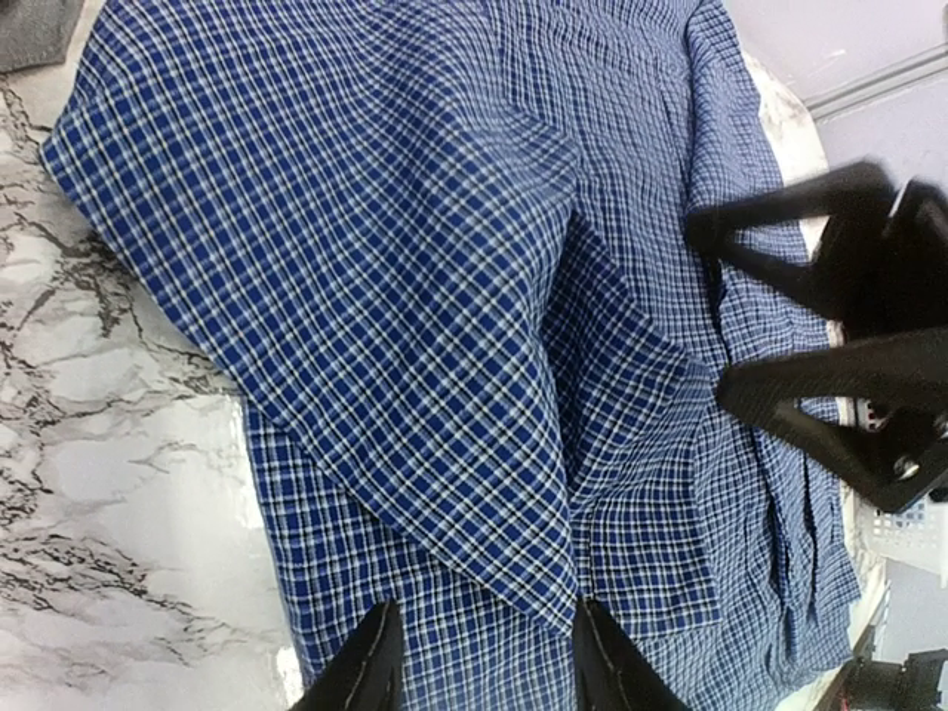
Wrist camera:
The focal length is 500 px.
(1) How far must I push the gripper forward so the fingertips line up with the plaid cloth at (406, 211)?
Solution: 88 mm
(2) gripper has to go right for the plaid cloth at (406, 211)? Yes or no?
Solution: no
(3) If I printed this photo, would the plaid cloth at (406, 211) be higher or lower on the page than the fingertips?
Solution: higher
